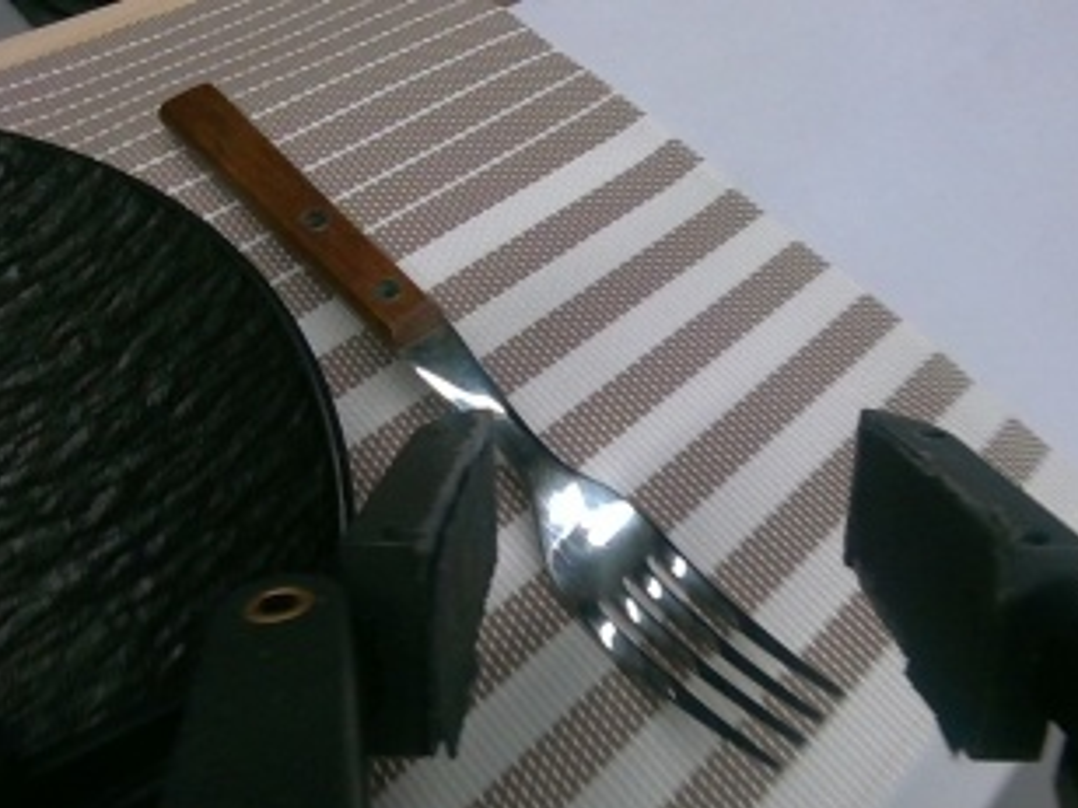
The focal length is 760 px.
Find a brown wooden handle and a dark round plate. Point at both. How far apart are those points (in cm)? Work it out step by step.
Brown wooden handle: pixel (204, 117), depth ≈ 18.3 cm
Dark round plate: pixel (106, 463), depth ≈ 13.5 cm
Difference across the image ≈ 8.2 cm
Depth difference = 18.3 - 13.5 = 4.8 cm
Distance = √(difference across the image² + depth difference²) = √(8.2² + 4.8²) = 9.5 cm
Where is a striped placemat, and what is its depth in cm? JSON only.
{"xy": [694, 355], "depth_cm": 17.8}
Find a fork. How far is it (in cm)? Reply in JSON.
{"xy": [663, 620], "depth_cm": 14.6}
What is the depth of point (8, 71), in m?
0.218
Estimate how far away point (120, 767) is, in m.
0.061
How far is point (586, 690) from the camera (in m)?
0.139
